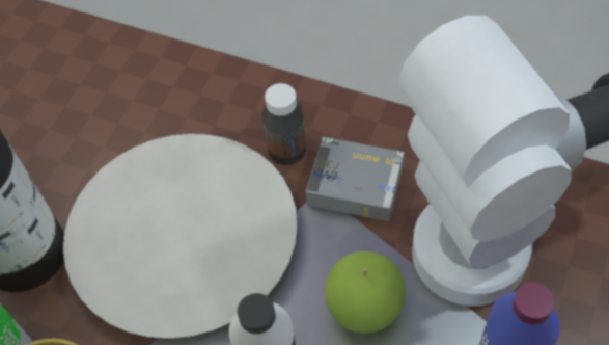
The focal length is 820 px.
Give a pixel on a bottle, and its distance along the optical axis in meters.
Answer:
(265,343), 0.665 meters

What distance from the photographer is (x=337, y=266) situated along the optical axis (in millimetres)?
753

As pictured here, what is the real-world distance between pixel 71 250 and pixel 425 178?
361mm

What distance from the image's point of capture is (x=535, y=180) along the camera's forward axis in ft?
1.89

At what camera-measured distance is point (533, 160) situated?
56.9 centimetres

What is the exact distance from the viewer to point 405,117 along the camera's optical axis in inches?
36.11

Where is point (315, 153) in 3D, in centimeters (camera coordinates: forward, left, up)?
(89.8, -1.3, 2.1)

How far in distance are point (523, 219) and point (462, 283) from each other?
0.512ft

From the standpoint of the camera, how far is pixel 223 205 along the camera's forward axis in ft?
2.82

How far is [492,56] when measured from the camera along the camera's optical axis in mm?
565

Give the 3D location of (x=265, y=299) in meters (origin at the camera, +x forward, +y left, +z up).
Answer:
(0.659, 0.031, -0.102)

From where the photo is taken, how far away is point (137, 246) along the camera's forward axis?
839 mm

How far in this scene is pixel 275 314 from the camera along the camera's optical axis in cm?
66.1
